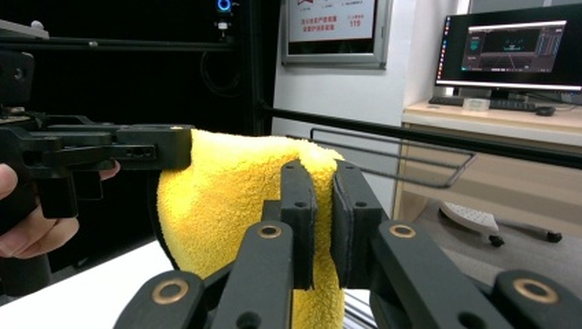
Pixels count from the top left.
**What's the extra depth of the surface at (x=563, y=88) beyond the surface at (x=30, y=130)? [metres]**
1.14 metres

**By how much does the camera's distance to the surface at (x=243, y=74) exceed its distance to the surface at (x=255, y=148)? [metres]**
1.41 metres

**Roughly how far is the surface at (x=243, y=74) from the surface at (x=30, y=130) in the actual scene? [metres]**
1.46 metres

